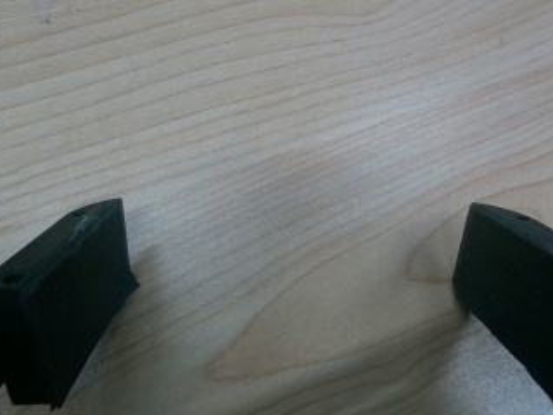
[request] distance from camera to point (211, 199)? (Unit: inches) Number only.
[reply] 4
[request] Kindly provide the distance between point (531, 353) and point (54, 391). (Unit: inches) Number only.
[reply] 3
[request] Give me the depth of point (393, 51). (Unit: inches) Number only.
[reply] 6
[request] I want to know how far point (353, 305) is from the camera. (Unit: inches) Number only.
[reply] 4
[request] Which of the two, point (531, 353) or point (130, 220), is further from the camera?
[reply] point (130, 220)
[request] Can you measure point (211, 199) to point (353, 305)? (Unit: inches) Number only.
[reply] 2
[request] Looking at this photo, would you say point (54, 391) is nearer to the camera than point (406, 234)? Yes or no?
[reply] Yes.
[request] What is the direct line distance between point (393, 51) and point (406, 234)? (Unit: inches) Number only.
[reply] 3
